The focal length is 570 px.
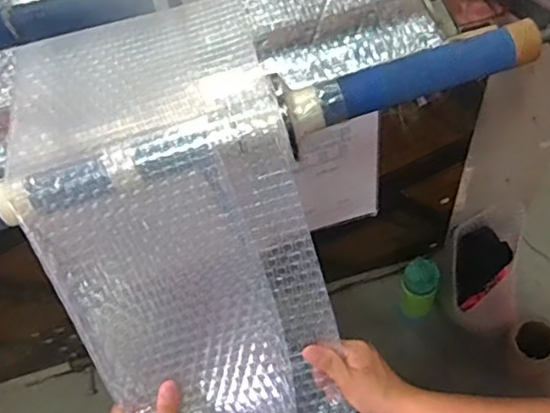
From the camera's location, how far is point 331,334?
555 millimetres

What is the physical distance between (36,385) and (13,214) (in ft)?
2.875

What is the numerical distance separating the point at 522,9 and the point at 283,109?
271 millimetres

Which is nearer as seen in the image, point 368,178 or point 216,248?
point 216,248

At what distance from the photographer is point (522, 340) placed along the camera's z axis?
1.025 meters

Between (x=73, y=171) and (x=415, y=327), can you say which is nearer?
(x=73, y=171)

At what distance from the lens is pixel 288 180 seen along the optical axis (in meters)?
0.495

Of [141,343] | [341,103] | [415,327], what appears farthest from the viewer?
[415,327]

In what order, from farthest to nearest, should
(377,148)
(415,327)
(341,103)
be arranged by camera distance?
(415,327), (377,148), (341,103)

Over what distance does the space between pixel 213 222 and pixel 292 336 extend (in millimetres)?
144

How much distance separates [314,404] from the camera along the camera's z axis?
56.8 centimetres

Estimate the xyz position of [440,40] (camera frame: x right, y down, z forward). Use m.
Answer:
(0.180, -0.181, 0.612)

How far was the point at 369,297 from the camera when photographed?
122.9 cm

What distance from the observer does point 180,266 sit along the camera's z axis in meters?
0.518

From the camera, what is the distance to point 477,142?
2.857 feet

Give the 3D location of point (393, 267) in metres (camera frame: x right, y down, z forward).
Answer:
(0.236, 0.121, 1.117)

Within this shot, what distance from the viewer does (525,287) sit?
1.262 meters

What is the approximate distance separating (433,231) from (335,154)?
0.372 meters

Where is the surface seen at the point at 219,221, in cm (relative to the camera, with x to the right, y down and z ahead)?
(-4.7, 1.3, 50.0)

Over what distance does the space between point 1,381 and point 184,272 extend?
85.8cm

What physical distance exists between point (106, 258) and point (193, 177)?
0.106 m

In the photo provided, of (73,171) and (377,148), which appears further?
(377,148)

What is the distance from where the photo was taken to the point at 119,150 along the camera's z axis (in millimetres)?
485
